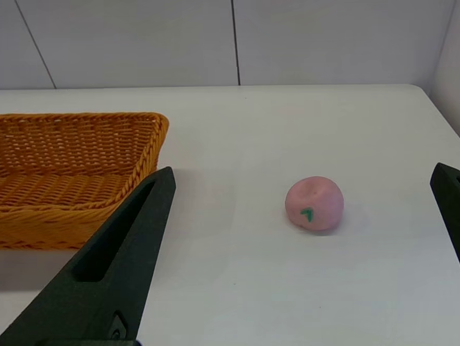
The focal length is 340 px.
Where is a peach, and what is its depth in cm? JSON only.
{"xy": [314, 203], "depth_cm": 34.8}
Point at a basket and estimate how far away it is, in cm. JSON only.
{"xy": [41, 172], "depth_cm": 46.2}
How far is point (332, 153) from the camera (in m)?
0.482
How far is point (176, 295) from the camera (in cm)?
32.2
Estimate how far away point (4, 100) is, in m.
0.637
